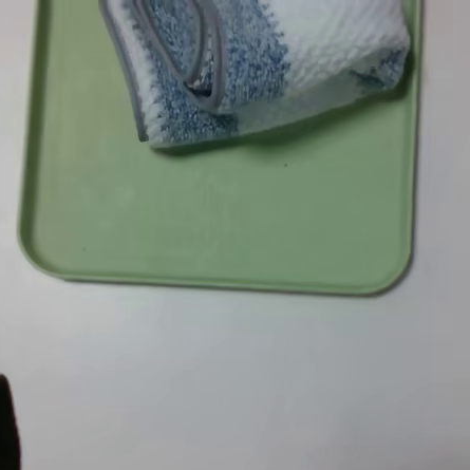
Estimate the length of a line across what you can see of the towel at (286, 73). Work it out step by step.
Real size: about 17.6 cm
Edge pixels: (125, 73), (401, 73)
Size in pixels = 401 - 125 = 276 px
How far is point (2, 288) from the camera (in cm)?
44.3
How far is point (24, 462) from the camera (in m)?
0.43
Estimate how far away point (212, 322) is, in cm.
43.5
